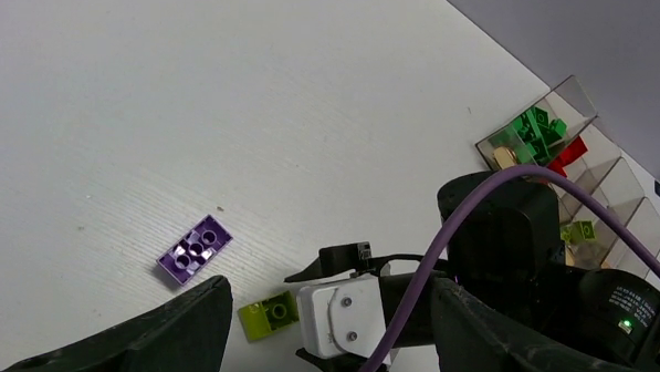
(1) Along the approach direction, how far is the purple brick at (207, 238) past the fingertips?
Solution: approximately 0.173 m
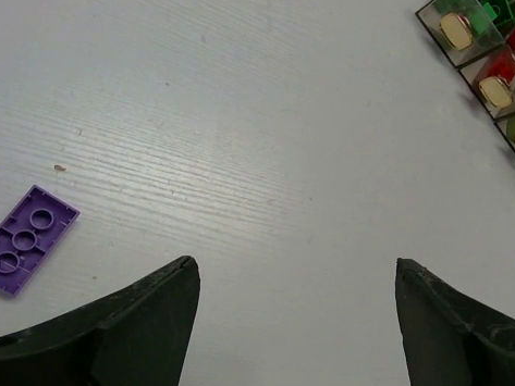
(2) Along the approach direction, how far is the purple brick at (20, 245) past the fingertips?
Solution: approximately 0.071 m
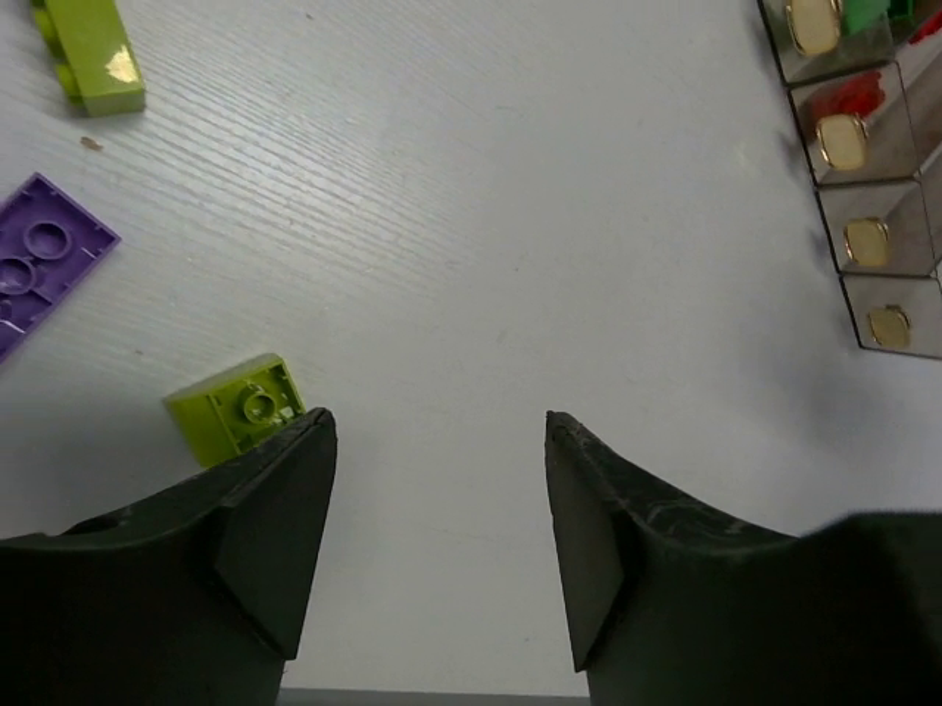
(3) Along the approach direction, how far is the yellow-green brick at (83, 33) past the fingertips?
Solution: approximately 0.112 m
